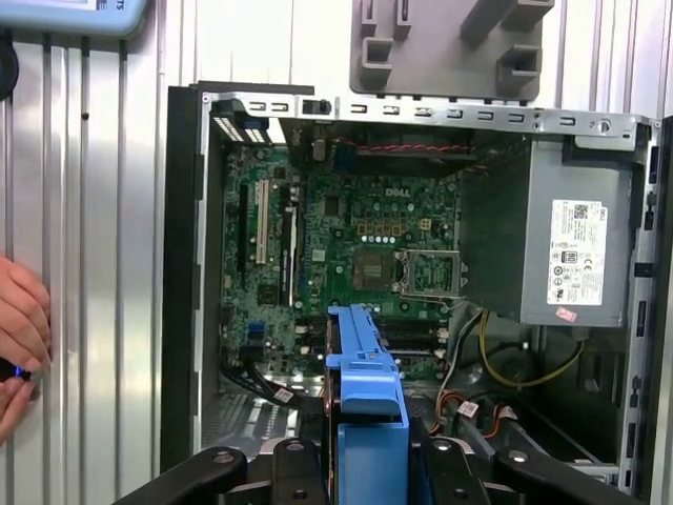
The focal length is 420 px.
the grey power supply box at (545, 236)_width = 16 cm.
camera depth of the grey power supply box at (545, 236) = 31 cm.
